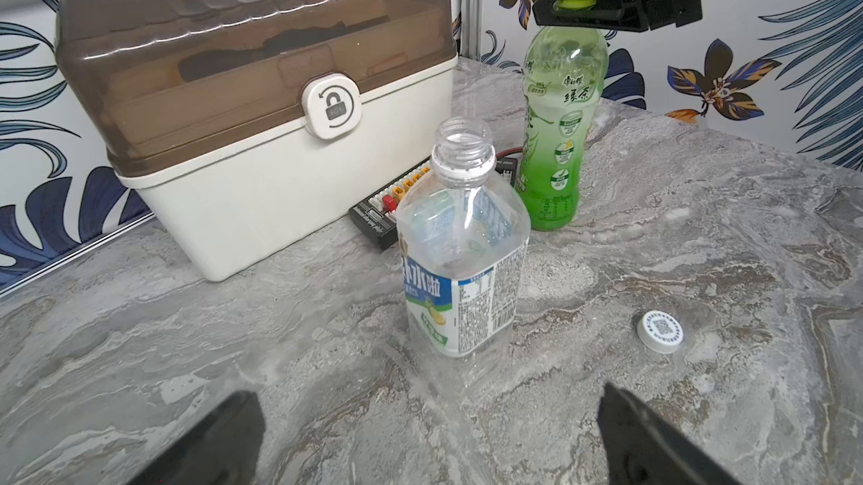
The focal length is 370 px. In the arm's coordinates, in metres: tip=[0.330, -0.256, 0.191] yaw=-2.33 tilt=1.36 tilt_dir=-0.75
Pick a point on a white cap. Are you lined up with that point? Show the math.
White cap: pixel (659, 328)
Going straight down, the gripper lands: below the image
Error right in the image ≈ 0.176 m
Error up in the image ≈ 0.127 m
Image right, in the arm's axes = (cos(yaw), sin(yaw)) = (cos(-2.33), sin(-2.33)) = (-0.688, -0.725)
Image up, in the arm's axes = (-sin(yaw), cos(yaw)) = (0.725, -0.688)
Move = error right · image right + error up · image up = 0.176 · (-0.688, -0.725) + 0.127 · (0.725, -0.688) = (-0.029, -0.215) m
New position = tip + move = (0.330, -0.256) + (-0.029, -0.215) = (0.301, -0.471) m
Distance to move = √((-0.029)² + (-0.215)²) = 0.217 m
Lined up (within 0.02 m)? 0.217 ≥ 0.02, so no
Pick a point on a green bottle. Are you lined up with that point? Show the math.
Green bottle: pixel (565, 70)
Going straight down, the gripper lands: below the image
Error right in the image ≈ 0.100 m
Error up in the image ≈ 0.233 m
Image right, in the arm's axes = (cos(yaw), sin(yaw)) = (cos(-2.33), sin(-2.33)) = (-0.688, -0.725)
Image up, in the arm's axes = (-sin(yaw), cos(yaw)) = (0.725, -0.688)
Move = error right · image right + error up · image up = 0.100 · (-0.688, -0.725) + 0.233 · (0.725, -0.688) = (0.100, -0.233) m
New position = tip + move = (0.330, -0.256) + (0.100, -0.233) = (0.430, -0.489) m
Distance to move = √(0.100² + (-0.233)²) = 0.254 m
Lined up (within 0.02 m)? 0.254 ≥ 0.02, so no
